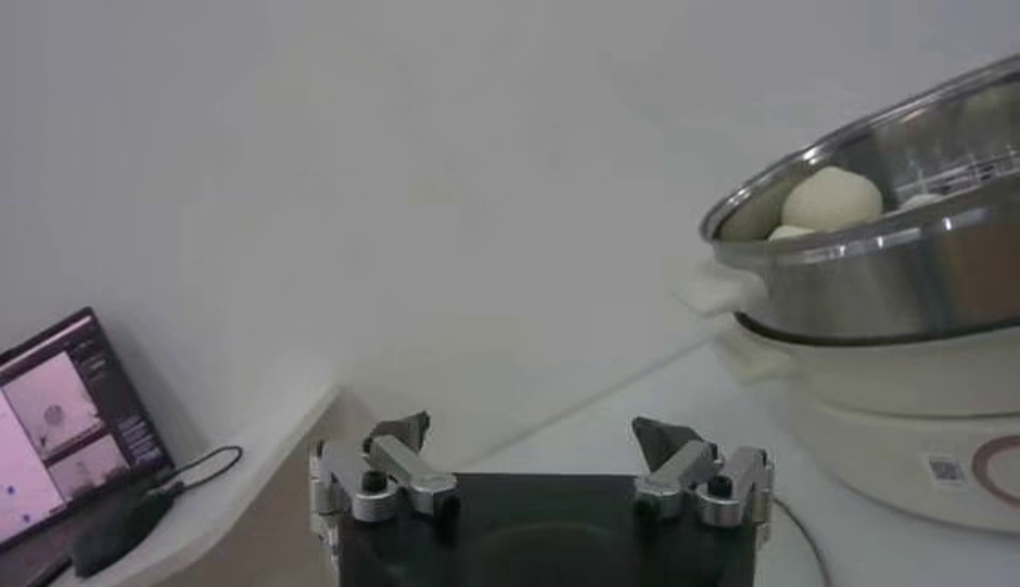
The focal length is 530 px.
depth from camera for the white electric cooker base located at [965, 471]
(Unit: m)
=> 0.310 meters
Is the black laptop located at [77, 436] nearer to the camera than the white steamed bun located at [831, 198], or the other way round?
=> the white steamed bun
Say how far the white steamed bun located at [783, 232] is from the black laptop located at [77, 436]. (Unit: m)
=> 0.939 meters
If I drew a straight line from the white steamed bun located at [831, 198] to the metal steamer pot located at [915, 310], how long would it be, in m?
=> 0.180 meters
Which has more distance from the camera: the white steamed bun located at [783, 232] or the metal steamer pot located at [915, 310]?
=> the white steamed bun
